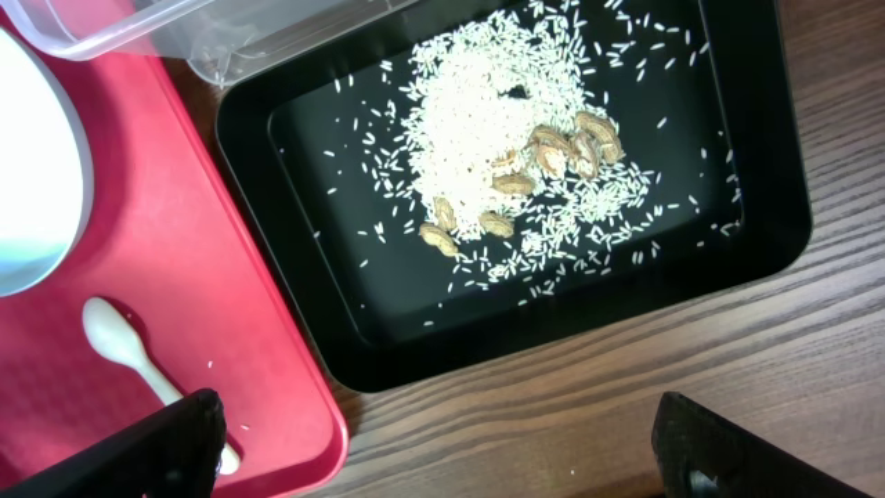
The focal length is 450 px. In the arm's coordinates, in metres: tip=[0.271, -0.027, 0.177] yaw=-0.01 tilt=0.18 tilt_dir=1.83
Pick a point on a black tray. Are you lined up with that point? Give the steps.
Black tray: at (719, 194)
Where the gripper would land: (454, 229)
Offset right in the image: about 0.152 m
Offset up in the image: about 0.025 m
Image right, in the arm's axes = (cos(yaw), sin(yaw)) = (cos(-0.01), sin(-0.01)) = (1.000, -0.010)
Image up, in the arm's axes = (-sin(yaw), cos(yaw)) = (0.010, 1.000)
Move = offset right * image right + offset up * image up = 0.152 * (1.000, -0.010) + 0.025 * (0.010, 1.000) = (0.152, 0.023) m
Target = tip + move = (0.271, -0.027) + (0.152, 0.023) = (0.423, -0.004) m
Distance to move = sqrt(0.152^2 + 0.023^2) = 0.154 m
Lined up (within 0.02 m)? 0.154 >= 0.02, so no
